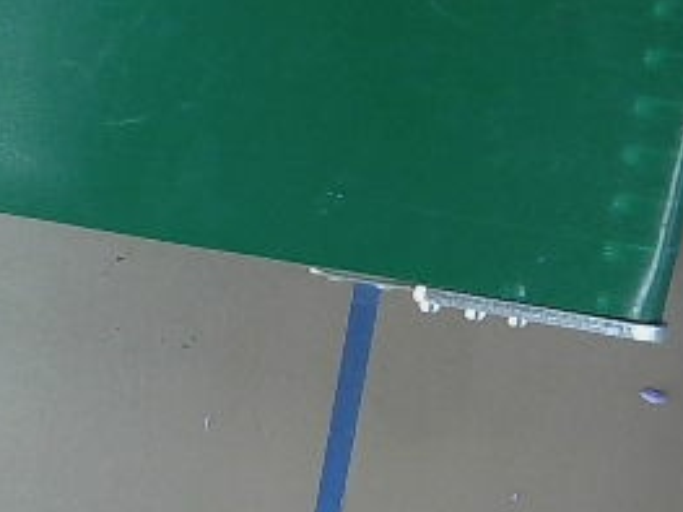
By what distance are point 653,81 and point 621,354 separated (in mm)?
128

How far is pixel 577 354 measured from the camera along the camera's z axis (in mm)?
455

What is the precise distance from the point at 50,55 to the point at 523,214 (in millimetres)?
151

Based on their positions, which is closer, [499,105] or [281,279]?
[499,105]

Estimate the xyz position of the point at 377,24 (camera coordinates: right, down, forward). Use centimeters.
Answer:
(1.1, -6.9, 36.0)

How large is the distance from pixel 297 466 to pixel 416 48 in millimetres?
180

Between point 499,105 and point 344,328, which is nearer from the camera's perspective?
point 499,105

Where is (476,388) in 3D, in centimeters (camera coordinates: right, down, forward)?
(5.1, 5.0, 45.7)

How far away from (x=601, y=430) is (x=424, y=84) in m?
0.170

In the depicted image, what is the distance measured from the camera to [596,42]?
1.187 ft

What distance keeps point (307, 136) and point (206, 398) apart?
0.136 meters

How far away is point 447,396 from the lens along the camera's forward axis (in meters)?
0.457

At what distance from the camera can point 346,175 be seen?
367 millimetres

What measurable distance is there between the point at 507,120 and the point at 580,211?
3.6 centimetres

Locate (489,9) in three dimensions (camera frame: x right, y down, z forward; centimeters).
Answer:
(4.4, -7.4, 36.0)

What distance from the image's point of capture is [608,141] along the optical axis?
1.204 feet

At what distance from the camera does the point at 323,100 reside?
363mm

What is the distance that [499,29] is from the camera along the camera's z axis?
36.1 centimetres

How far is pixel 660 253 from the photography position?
1.224 ft

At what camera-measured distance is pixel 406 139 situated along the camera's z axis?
0.365 m
